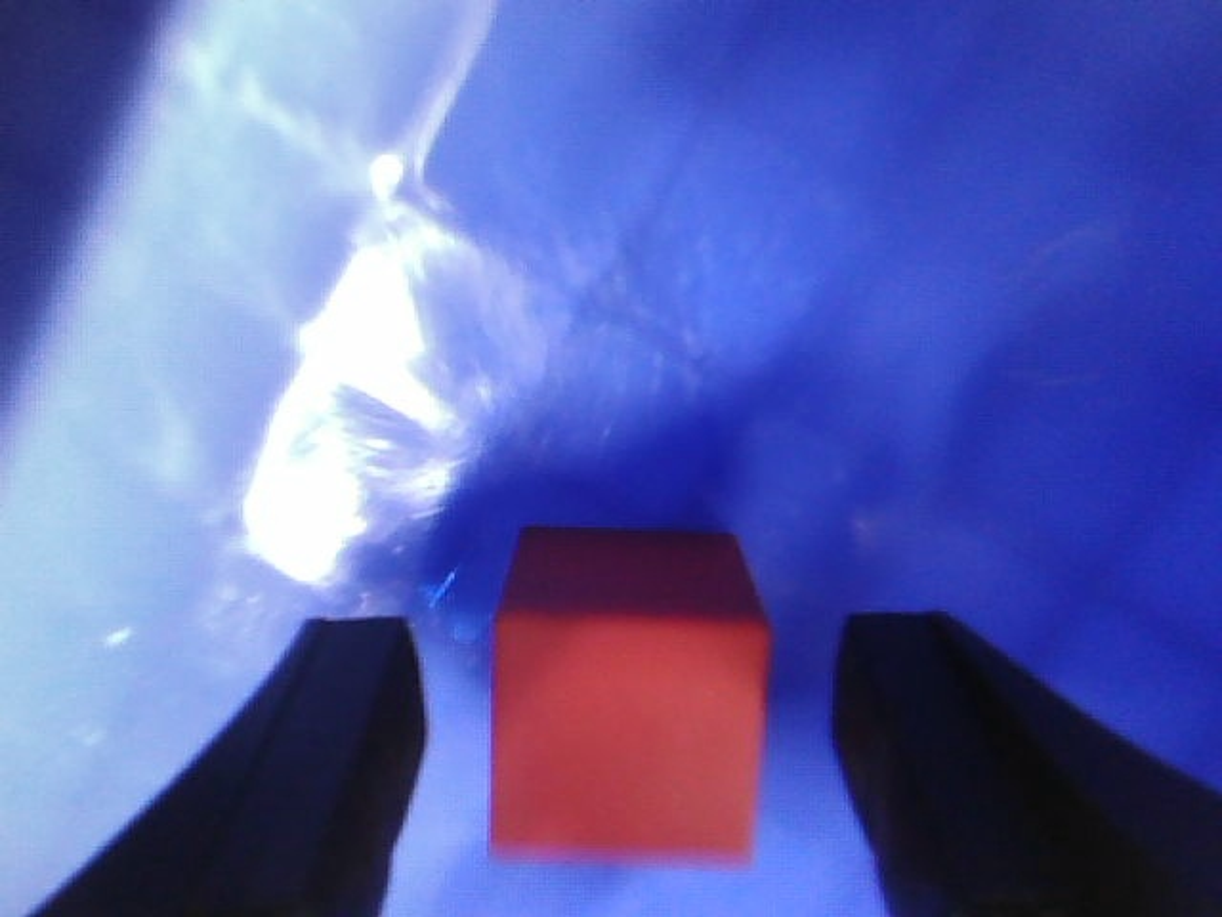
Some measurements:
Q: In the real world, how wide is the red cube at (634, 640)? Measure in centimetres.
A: Looks like 3.5 centimetres.
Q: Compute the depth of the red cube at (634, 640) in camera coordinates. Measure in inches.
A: It's about 4.7 inches away.
